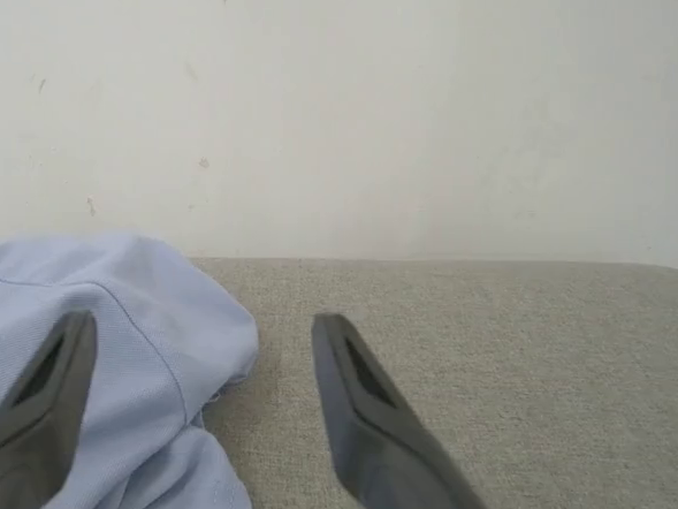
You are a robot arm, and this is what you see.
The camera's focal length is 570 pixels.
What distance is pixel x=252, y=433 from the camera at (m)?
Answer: 0.272 m.
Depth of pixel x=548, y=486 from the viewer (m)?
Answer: 0.272 m.
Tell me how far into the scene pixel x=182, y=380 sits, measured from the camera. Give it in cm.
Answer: 23.7 cm.
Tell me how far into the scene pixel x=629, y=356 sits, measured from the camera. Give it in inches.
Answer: 14.9 in.
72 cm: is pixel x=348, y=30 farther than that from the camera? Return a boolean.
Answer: False
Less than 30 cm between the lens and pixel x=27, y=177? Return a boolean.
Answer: False
